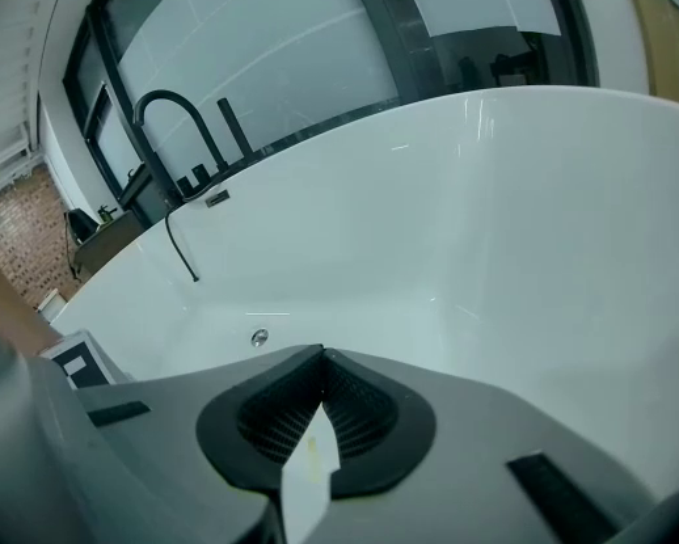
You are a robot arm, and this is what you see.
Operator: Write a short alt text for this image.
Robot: A gripper's wrist camera looks into an empty white bathtub beside large windows.
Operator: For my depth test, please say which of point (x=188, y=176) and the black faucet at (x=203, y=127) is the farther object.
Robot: Point (x=188, y=176).
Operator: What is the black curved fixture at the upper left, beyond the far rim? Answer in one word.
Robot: Faucet
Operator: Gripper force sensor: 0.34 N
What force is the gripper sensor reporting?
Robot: 0.34 N
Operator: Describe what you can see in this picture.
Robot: A grey and black gripper with a pale pointed tip is in front of a smooth white tub, with a dark-framed window behind it and a brick surface off to the left.
